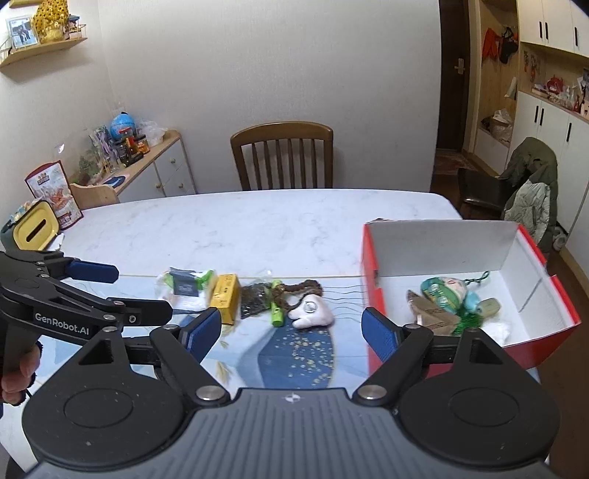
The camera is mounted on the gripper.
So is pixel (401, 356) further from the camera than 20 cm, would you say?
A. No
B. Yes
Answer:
A
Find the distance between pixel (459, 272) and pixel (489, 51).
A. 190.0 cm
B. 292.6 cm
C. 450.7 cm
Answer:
B
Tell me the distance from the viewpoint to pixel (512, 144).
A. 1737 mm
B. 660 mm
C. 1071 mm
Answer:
A
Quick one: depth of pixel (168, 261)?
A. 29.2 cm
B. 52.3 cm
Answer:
B
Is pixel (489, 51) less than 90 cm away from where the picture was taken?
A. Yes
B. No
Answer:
B
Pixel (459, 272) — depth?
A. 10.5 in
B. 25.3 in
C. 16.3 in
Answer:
C
